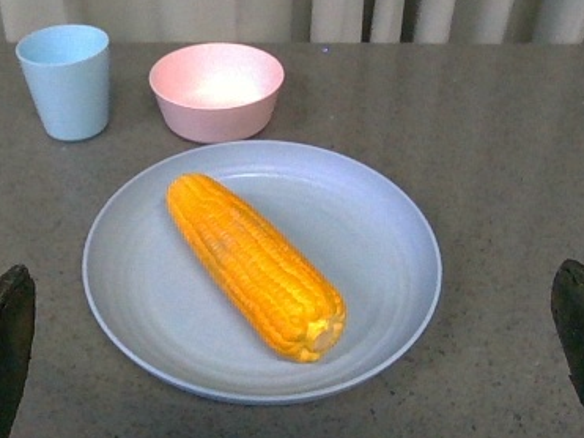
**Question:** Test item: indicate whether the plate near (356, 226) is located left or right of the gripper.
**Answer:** right

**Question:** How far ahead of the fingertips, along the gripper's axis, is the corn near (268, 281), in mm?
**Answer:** 192 mm

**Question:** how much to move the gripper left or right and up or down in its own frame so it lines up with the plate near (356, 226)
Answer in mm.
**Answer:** right by 75 mm; down by 211 mm

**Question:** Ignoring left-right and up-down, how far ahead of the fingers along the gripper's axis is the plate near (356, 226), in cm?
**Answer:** 28.5 cm

